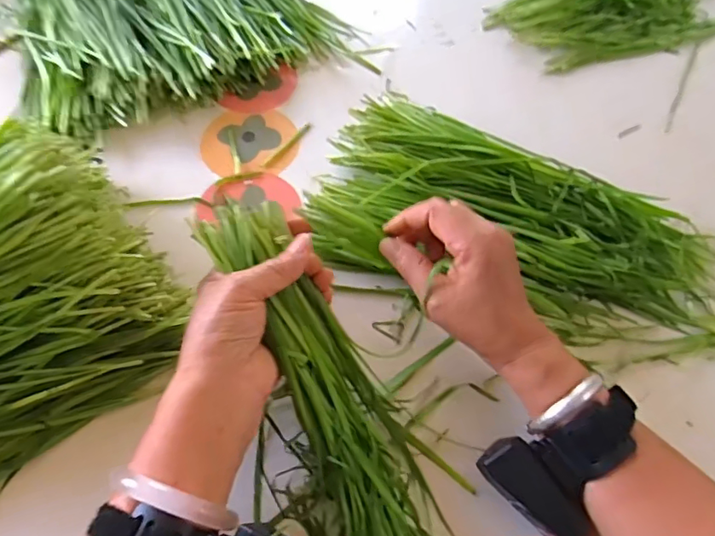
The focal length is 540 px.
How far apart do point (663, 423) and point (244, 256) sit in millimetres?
340

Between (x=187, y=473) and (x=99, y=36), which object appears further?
(x=99, y=36)

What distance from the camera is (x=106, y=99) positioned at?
1.694ft

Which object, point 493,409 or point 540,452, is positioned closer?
point 540,452

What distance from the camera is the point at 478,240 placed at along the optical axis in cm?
34.6

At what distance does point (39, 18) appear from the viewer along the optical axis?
566mm

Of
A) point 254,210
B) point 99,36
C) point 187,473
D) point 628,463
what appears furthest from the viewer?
point 99,36

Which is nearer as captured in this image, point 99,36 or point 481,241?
point 481,241

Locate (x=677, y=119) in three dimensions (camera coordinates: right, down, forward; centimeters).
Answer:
(33.0, -15.3, 57.0)

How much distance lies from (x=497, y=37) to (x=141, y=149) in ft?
1.34

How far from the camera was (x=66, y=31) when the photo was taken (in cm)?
53.1

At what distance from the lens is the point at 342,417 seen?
1.135 ft

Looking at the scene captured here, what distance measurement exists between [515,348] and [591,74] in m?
0.39

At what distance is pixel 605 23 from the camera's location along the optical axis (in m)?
0.63

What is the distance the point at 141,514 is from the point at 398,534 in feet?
0.52

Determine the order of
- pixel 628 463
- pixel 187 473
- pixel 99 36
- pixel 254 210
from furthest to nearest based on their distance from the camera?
pixel 99 36 > pixel 254 210 > pixel 628 463 > pixel 187 473

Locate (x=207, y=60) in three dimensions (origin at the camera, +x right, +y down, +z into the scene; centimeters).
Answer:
(-14.7, -20.3, 53.6)

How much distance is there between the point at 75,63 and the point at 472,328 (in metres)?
0.44

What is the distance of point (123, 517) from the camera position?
27.6 centimetres

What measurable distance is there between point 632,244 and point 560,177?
8.3 centimetres

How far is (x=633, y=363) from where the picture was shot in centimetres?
43.4

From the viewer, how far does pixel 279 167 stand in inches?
20.45

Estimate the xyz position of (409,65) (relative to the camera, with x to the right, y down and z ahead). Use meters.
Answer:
(0.060, -0.233, 0.631)
